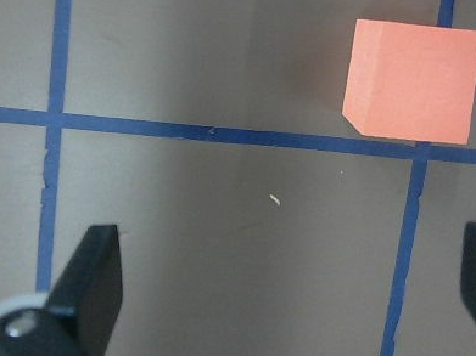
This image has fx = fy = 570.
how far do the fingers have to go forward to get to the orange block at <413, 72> It's 0.157 metres.
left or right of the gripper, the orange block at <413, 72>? The orange block at <413, 72>? right.
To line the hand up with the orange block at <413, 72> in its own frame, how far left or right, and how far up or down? Shift 0.074 metres to the right and 0.022 metres up.
